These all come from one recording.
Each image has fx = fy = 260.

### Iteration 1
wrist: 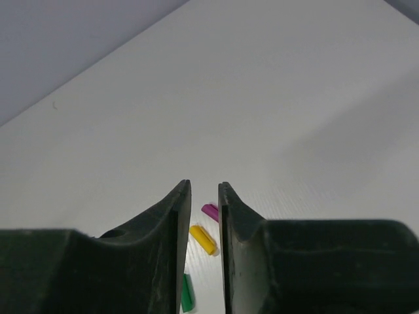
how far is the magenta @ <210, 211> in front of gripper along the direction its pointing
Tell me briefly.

The approach depth from the fingertips to the magenta @ <210, 211> is about 6.5 centimetres.


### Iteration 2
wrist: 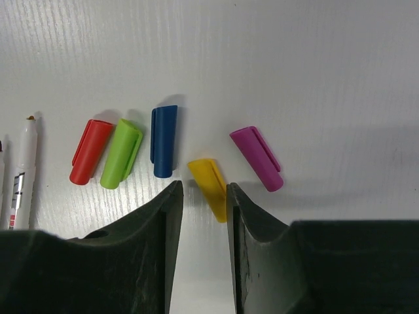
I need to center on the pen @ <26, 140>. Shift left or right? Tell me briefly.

With the gripper as reference, the pen @ <26, 140> sits to the left.

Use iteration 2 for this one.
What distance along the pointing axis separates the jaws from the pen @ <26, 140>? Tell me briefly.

Depth-wise, along the approach, the pen @ <26, 140> lies in front of the fingers by 1.8 centimetres.

